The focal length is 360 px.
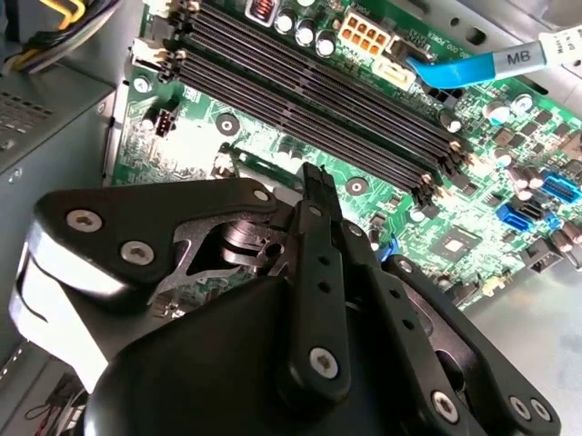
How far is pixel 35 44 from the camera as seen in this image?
5.74 inches

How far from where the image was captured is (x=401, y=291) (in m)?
0.10

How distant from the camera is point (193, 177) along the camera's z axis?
0.20 meters

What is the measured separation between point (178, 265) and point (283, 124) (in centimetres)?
9.7

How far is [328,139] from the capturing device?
0.566 feet

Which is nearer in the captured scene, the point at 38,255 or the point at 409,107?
the point at 38,255

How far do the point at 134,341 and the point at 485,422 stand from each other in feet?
0.26

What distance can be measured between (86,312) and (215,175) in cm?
13.3

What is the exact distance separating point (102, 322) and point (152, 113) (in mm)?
132

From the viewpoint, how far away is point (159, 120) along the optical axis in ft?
0.56

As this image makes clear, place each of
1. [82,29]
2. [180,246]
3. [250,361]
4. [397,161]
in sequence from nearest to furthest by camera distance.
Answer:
[250,361] < [180,246] < [82,29] < [397,161]

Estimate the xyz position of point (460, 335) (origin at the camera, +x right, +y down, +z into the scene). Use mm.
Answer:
(47, 33, 99)

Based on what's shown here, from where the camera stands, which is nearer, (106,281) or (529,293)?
(106,281)

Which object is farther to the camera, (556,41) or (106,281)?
(556,41)

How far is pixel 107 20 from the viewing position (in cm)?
16.2

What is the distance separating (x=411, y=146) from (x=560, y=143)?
0.07 m

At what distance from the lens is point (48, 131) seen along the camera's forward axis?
14.0 centimetres

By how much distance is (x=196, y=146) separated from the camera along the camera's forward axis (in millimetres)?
190

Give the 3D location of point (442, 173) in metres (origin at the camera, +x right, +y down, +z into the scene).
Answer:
(0.072, -0.020, 0.169)

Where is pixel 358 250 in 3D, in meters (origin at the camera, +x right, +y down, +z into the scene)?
(0.023, 0.011, 0.119)

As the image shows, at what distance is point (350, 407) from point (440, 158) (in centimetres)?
13.8

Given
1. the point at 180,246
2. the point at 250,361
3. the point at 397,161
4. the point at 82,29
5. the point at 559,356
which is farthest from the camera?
the point at 559,356

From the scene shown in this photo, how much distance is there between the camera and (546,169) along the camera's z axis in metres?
0.18
